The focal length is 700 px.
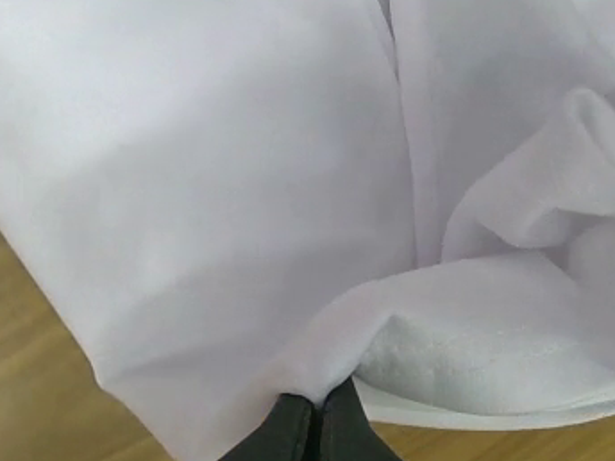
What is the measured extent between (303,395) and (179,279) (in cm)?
9.7

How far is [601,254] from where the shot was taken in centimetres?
15.7

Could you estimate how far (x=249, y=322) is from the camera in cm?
21.9

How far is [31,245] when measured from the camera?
20.1 centimetres

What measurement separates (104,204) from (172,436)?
74mm

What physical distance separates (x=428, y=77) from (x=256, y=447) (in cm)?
14.9

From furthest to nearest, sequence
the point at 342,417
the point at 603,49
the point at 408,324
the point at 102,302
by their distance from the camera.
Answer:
the point at 603,49 → the point at 102,302 → the point at 408,324 → the point at 342,417

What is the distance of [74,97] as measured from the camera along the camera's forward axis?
19.5cm

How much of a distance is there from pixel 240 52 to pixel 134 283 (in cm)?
7.3

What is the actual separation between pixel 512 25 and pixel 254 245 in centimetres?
10.5

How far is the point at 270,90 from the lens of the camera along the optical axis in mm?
209

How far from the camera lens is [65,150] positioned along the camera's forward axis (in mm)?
197

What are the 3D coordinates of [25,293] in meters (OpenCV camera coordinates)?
(-0.082, 0.019, 0.208)

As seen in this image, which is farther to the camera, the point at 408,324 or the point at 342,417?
the point at 408,324

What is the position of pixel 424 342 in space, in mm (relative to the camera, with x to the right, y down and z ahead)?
(24, 23, 143)

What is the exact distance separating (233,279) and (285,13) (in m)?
0.079

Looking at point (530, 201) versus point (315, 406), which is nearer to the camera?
point (315, 406)

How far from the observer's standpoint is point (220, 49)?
0.202m

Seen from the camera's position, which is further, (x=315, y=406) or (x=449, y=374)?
(x=449, y=374)

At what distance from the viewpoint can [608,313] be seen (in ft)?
0.500

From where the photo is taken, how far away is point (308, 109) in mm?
213

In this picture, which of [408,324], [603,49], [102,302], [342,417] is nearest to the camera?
[342,417]

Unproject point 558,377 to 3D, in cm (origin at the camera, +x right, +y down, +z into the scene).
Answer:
(5.5, 3.2, 14.8)
